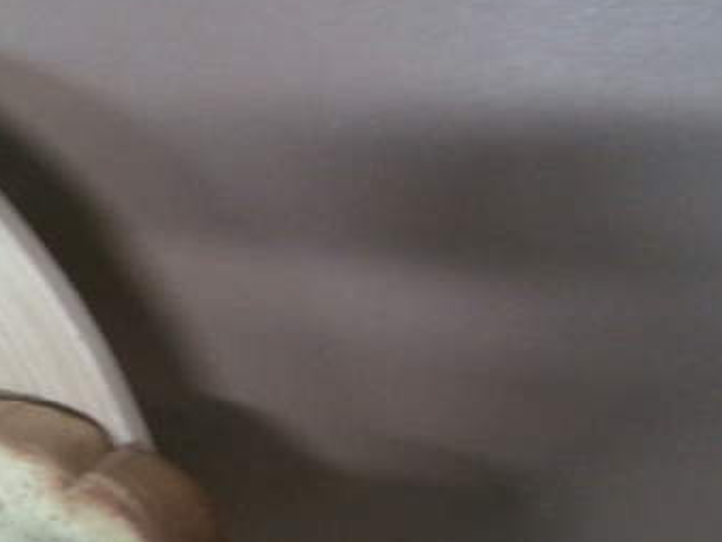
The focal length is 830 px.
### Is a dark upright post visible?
no

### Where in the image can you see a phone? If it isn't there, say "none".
none

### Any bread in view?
yes

